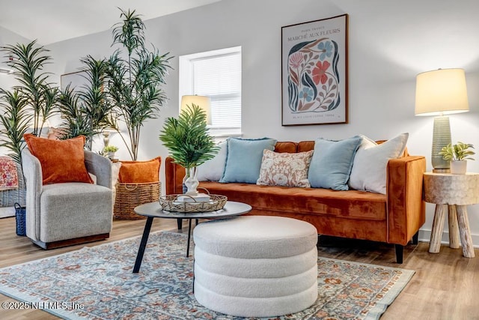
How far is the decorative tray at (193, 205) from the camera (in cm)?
208.8
